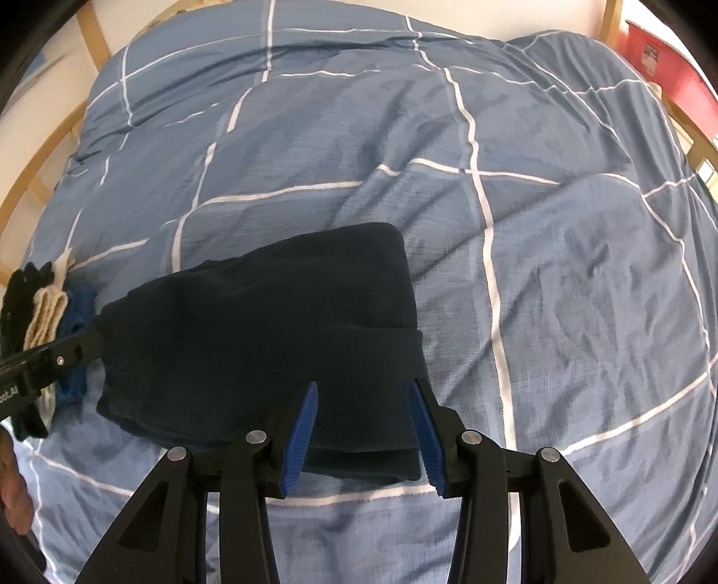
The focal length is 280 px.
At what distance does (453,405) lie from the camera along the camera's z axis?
17.5cm

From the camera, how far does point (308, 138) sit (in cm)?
25.5

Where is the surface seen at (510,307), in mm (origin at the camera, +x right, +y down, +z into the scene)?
(120, -1, 199)

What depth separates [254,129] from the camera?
269mm

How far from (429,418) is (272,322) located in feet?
0.337

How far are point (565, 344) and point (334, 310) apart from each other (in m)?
0.185

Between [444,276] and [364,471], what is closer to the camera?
[364,471]

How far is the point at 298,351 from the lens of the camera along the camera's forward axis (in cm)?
14.5

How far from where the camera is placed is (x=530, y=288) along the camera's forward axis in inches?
7.98

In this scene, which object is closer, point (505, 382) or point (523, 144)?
point (505, 382)

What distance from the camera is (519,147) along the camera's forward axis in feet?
0.838

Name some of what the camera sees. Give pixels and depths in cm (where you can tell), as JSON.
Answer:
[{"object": "pants", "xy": [269, 333], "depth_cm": 14.9}, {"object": "red box", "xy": [669, 68]}]

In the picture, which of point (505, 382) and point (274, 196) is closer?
point (505, 382)

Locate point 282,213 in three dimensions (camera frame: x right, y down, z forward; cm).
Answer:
(-7.2, -8.7, 23.4)

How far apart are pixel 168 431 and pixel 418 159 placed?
12.03 inches

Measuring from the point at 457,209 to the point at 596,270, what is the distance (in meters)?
0.156

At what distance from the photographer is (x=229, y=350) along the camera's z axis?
0.478 feet

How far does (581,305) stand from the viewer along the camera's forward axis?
0.189m
